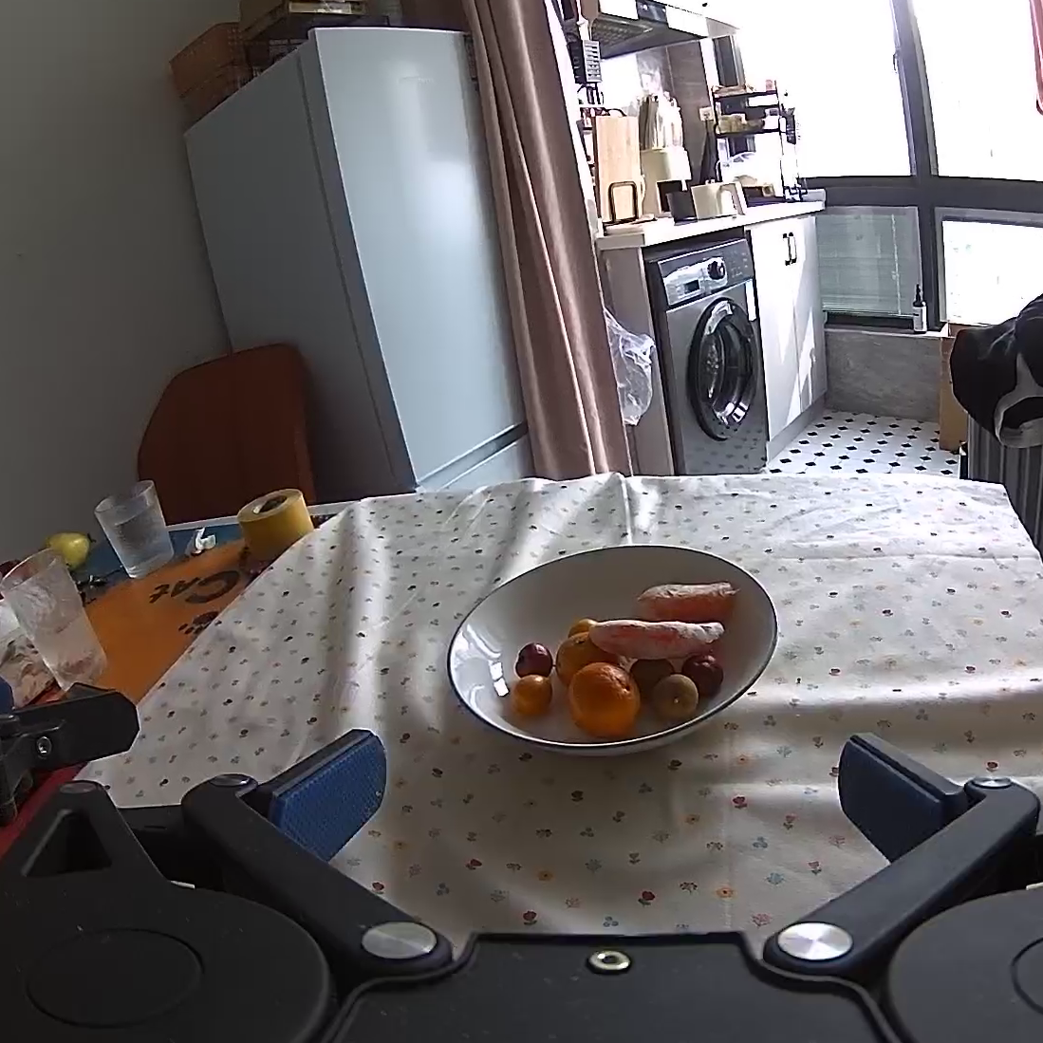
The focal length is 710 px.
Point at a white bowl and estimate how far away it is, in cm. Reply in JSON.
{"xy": [601, 586], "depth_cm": 50.9}
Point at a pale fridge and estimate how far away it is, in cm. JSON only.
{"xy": [343, 192], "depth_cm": 98.1}
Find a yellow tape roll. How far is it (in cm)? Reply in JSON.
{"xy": [274, 521], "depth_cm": 69.0}
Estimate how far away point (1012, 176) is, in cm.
205.4
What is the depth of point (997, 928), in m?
0.052
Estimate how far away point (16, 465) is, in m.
0.994
